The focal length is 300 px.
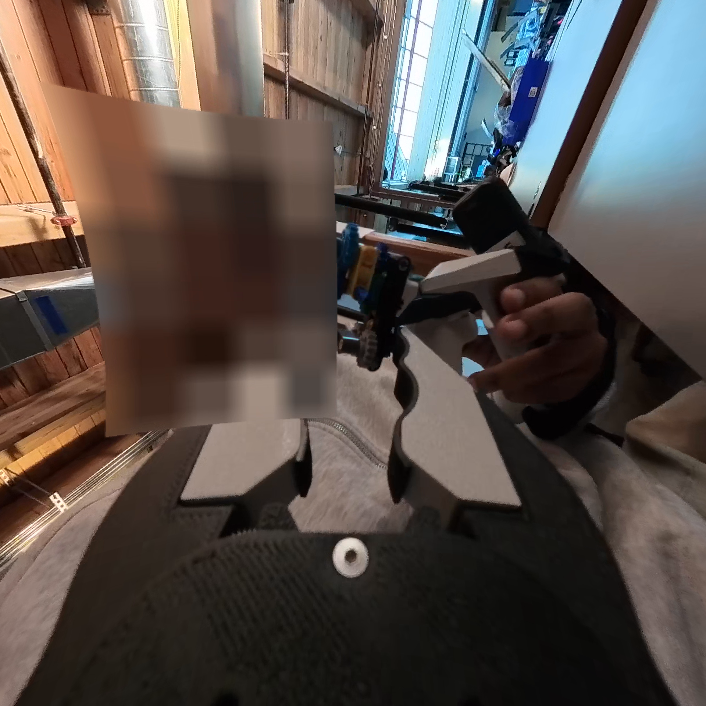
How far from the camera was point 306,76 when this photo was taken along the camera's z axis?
3541mm

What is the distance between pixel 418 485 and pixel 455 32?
24.301ft

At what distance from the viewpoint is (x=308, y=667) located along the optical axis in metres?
0.039

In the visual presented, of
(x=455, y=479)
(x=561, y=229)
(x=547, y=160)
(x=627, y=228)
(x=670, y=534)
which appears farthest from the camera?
(x=547, y=160)

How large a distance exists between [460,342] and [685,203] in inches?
7.73

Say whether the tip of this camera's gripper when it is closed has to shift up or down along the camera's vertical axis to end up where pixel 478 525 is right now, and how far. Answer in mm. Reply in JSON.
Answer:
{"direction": "down", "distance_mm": 49}

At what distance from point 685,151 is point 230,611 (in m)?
0.396

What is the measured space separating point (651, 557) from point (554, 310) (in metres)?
0.112

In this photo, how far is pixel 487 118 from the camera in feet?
16.164

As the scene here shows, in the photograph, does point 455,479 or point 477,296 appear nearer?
point 455,479

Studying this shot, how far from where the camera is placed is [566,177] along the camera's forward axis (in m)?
0.561

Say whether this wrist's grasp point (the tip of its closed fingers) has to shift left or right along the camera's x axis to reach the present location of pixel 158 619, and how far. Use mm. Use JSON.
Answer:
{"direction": "left", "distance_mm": 28}

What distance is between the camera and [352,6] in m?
4.307

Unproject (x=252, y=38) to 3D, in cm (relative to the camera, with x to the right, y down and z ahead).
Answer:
(-63.1, -196.6, 185.3)

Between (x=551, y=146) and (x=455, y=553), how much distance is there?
0.883 m

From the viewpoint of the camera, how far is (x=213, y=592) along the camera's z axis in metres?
0.046

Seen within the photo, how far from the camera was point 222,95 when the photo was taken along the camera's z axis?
2062 millimetres

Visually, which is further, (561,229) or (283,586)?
(561,229)

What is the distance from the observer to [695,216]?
8.07 inches

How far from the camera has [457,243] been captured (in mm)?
1990

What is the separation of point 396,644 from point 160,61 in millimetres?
2466

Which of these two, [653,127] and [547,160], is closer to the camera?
[653,127]

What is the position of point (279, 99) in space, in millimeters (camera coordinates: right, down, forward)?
(-873, -3008, 3509)

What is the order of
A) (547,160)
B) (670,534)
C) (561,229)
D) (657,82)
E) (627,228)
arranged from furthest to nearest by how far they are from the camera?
(547,160) → (561,229) → (657,82) → (627,228) → (670,534)

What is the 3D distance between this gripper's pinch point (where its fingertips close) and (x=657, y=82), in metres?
0.464

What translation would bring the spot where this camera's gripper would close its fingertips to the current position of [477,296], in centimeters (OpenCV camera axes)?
(6.5, -1.5, 0.1)

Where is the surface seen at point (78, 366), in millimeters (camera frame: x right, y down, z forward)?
(-2218, 105, 2390)
